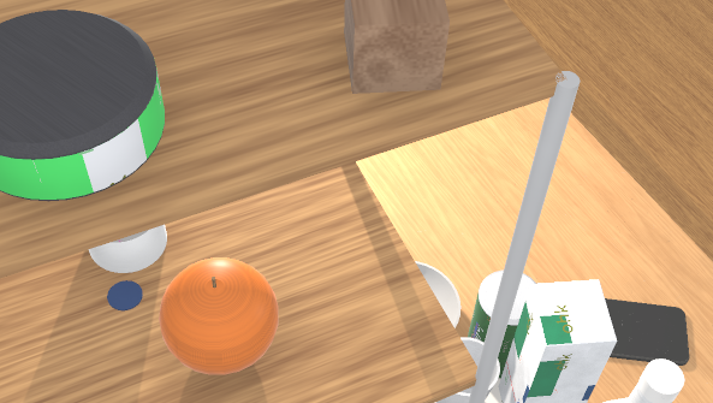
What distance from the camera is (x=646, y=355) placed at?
3.450 ft

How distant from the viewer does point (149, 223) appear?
40.2 centimetres

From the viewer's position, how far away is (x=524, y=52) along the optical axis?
0.466 m

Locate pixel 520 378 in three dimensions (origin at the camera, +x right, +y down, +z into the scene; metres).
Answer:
(0.161, 0.174, 0.932)

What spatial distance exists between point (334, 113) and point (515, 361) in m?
0.575

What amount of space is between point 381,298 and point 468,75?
31.0 cm

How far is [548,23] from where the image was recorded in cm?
261.7

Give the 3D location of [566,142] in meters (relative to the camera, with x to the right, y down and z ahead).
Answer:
(0.278, -0.078, 1.256)

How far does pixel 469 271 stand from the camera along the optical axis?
1125 mm

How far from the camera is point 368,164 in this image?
122.3cm

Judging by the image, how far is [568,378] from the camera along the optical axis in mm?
886

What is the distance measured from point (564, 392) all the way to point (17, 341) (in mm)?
498

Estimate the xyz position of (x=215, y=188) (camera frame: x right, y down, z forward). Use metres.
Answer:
(-0.059, -0.006, 0.408)

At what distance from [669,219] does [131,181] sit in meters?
0.913

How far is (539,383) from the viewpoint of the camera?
888 millimetres

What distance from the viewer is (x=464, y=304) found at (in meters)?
1.096
